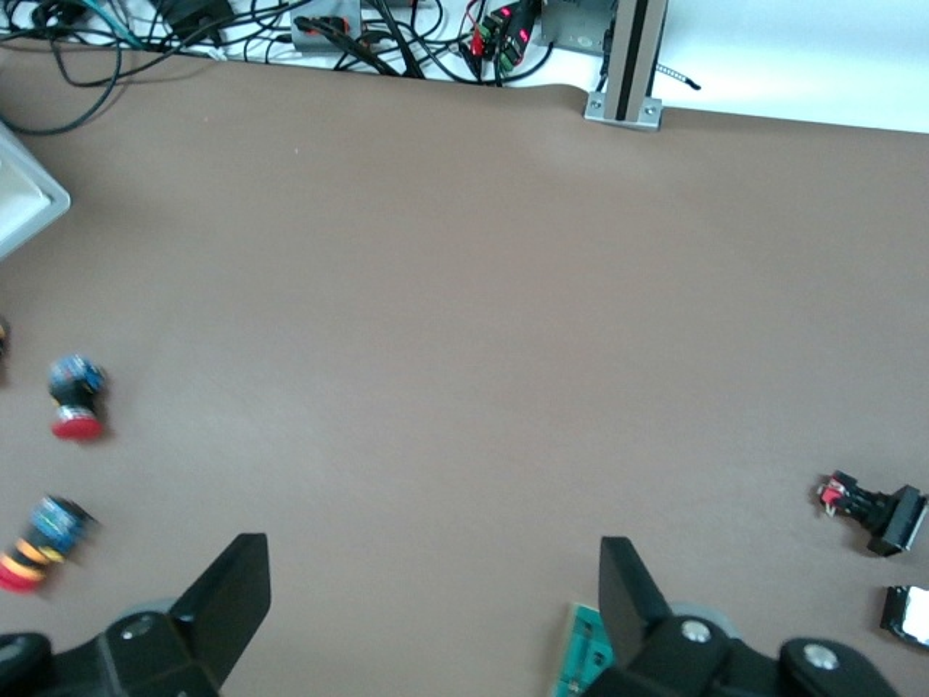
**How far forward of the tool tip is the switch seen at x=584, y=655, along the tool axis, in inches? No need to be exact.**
8

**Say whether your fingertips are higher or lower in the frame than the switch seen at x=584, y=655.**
higher

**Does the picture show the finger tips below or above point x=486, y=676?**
above

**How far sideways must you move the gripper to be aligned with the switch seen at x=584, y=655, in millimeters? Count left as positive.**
-91

